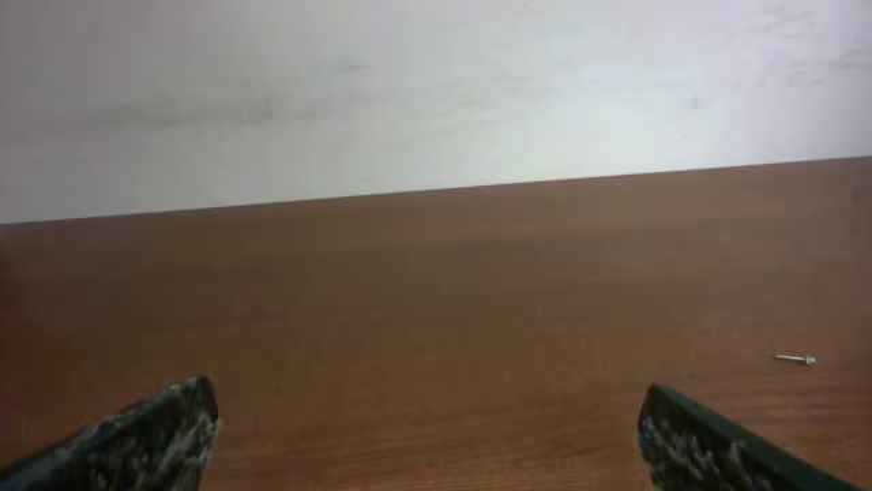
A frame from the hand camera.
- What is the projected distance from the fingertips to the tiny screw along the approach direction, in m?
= 0.179
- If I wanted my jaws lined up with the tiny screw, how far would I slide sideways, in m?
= 0.269 right
